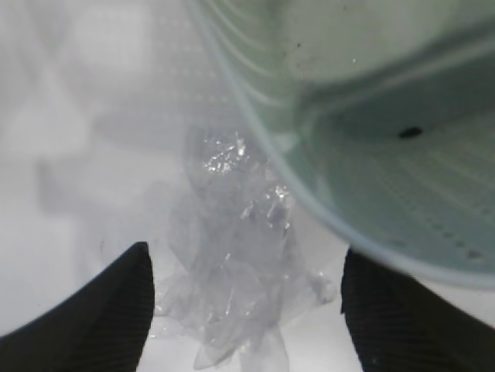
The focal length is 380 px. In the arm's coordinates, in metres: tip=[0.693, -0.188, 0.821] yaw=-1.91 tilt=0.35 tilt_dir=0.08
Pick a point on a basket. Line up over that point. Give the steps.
Basket: at (371, 140)
Spot straight below the gripper: (254, 228)
Error right in the picture ≈ 0.044 m
Error up in the picture ≈ 0.035 m
Picture right, in the arm's axes = (cos(yaw), sin(yaw)) = (cos(-1.91), sin(-1.91)) = (-0.333, -0.943)
Picture up, in the arm's axes = (-sin(yaw), cos(yaw)) = (0.943, -0.333)
Move = error right × picture right + error up × picture up = 0.044 × (-0.333, -0.943) + 0.035 × (0.943, -0.333) = (0.018, -0.053) m
New position = tip + move = (0.693, -0.188) + (0.018, -0.053) = (0.711, -0.241) m
Distance to move = √(0.018² + (-0.053)²) = 0.056 m
Lined up before the move (within 0.02 m)? 0.056 ≥ 0.02, so no
